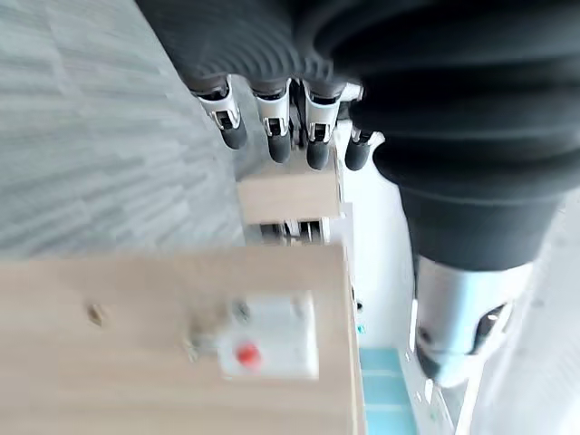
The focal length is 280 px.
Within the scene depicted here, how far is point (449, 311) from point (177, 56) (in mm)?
103

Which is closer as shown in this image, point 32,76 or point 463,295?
point 463,295

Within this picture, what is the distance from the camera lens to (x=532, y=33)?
0.041 meters

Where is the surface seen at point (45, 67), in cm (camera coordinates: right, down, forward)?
(-75.9, -50.3, 85.8)

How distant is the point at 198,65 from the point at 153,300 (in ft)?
0.357

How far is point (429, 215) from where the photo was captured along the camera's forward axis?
0.213ft

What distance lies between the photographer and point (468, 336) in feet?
0.254

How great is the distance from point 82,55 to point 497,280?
1369mm

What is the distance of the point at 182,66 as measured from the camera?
0.086 metres

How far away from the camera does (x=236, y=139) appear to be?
7.05 inches

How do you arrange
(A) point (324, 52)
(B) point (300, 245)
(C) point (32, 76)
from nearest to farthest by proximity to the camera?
1. (A) point (324, 52)
2. (B) point (300, 245)
3. (C) point (32, 76)

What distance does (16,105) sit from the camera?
30.19 inches

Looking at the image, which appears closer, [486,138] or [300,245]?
[486,138]

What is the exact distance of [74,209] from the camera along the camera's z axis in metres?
0.914

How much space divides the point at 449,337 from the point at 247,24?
94 millimetres

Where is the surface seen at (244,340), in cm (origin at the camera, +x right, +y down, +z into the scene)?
(-2.4, 4.9, 13.0)

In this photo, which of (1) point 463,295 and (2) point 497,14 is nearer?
(2) point 497,14

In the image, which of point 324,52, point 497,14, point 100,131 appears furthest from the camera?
point 100,131

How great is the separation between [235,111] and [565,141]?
0.144 meters

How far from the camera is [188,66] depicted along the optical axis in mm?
85

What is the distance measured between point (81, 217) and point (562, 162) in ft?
3.798

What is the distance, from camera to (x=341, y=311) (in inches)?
5.19

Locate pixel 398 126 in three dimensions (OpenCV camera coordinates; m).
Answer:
(0.021, -0.022, 0.059)
